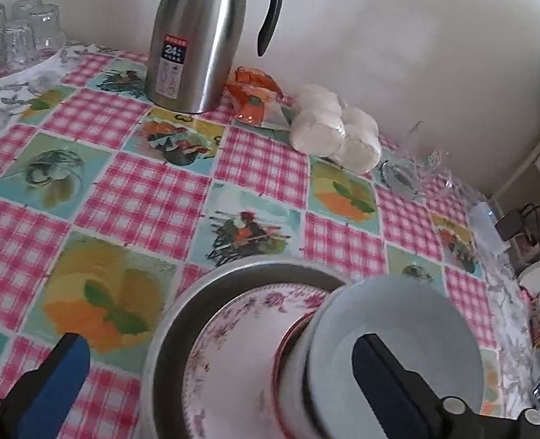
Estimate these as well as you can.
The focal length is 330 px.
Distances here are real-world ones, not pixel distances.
Distance of the spot at pixel [59, 299] relative to the spot at pixel [224, 231]? Reply in plain English.
Answer:
18.4 cm or so.
If I'm looking through this camera, how far away is the spot at pixel [224, 231]? Reply in plain English.
Answer:
Roughly 35.5 cm from the viewpoint.
Depth of the spot at pixel [27, 423] from the viewer? Reply in plain English.
Answer:
I'd say 5.1 cm.
